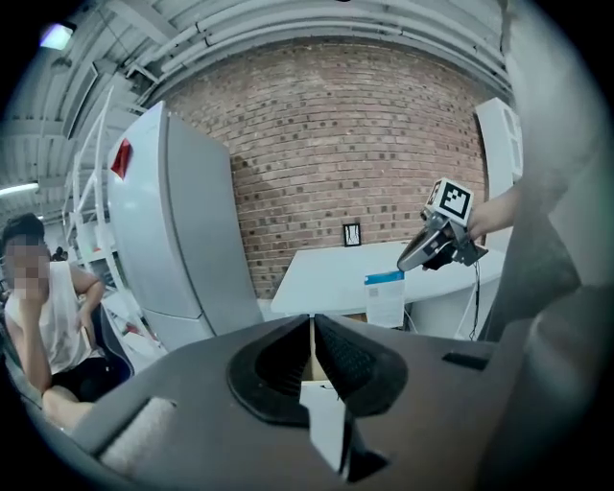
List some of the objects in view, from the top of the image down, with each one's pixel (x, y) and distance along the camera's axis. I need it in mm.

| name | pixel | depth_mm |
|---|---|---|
| black picture frame | [351, 232] | 947 |
| blue and white box | [385, 292] | 279 |

